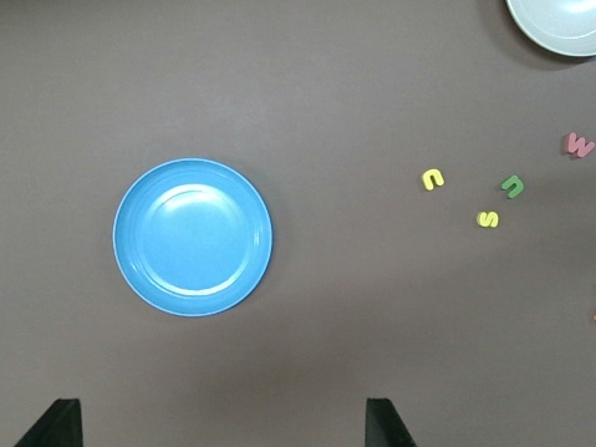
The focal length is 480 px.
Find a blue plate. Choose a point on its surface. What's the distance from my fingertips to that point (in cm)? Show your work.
Where the fingertips would meet: at (224, 408), depth: about 16.4 cm
Blue plate: at (192, 229), depth: about 61.6 cm
Forward = object depth - fingertip depth = 61.6 - 16.4 = 45.2 cm
Right of the fingertips: about -7.0 cm
Down from the fingertips: about -5.7 cm
Total distance = sqrt(forward^2 + right^2 + down^2) = sqrt(45.2^2 + (-7.0)^2 + (-5.7)^2) = 46.1 cm
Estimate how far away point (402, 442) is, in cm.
12.0
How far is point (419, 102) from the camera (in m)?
0.615
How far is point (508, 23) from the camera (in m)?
0.608
